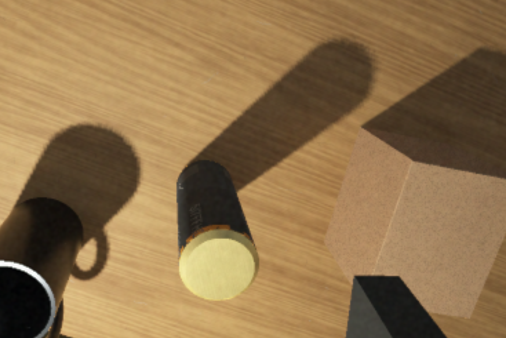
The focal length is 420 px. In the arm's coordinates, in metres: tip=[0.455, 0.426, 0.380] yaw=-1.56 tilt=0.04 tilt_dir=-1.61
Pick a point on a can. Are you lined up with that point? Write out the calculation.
Can: pixel (213, 233)
Going straight down, the gripper lands at: (162, 90)
Gap right in the picture: about 0.035 m
Gap up in the picture: about -0.066 m
Picture right, in the arm's axes = (cos(yaw), sin(yaw)) = (cos(-1.56), sin(-1.56)) = (0.011, -1.000)
Picture up, in the arm's axes = (-sin(yaw), cos(yaw)) = (1.000, 0.011)
Move = gap right * picture right + gap up * picture up = 0.035 * (0.011, -1.000) + (-0.066) * (1.000, 0.011) = (-0.066, -0.036) m
New position = tip + move = (0.455, 0.426) + (-0.066, -0.036) = (0.389, 0.390) m
Length of the move = sqrt((-0.066)^2 + (-0.036)^2) = 0.075 m
Lined up (within 0.02 m)? 0.075 >= 0.02, so no
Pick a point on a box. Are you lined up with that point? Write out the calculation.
Box: pixel (422, 218)
Going straight down, the gripper lands at: (162, 90)
Gap right in the picture: about 0.200 m
Gap up in the picture: about -0.079 m
Picture right, in the arm's axes = (cos(yaw), sin(yaw)) = (cos(-1.56), sin(-1.56)) = (0.011, -1.000)
Picture up, in the arm's axes = (-sin(yaw), cos(yaw)) = (1.000, 0.011)
Move = gap right * picture right + gap up * picture up = 0.200 * (0.011, -1.000) + (-0.079) * (1.000, 0.011) = (-0.077, -0.201) m
New position = tip + move = (0.455, 0.426) + (-0.077, -0.201) = (0.378, 0.225) m
Length of the move = sqrt((-0.077)^2 + (-0.201)^2) = 0.215 m
Lined up (within 0.02 m)? 0.215 >= 0.02, so no
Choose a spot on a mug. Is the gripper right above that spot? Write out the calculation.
Mug: pixel (14, 294)
Going straight down, the gripper lands at: (162, 90)
Gap right in the picture: about -0.127 m
Gap up in the picture: about -0.172 m
Picture right, in the arm's axes = (cos(yaw), sin(yaw)) = (cos(-1.56), sin(-1.56)) = (0.011, -1.000)
Picture up, in the arm's axes = (-sin(yaw), cos(yaw)) = (1.000, 0.011)
Move = gap right * picture right + gap up * picture up = -0.127 * (0.011, -1.000) + (-0.172) * (1.000, 0.011) = (-0.173, 0.125) m
New position = tip + move = (0.455, 0.426) + (-0.173, 0.125) = (0.282, 0.551) m
Length of the move = sqrt((-0.173)^2 + 0.125^2) = 0.213 m
Lined up (within 0.02 m)? 0.213 >= 0.02, so no
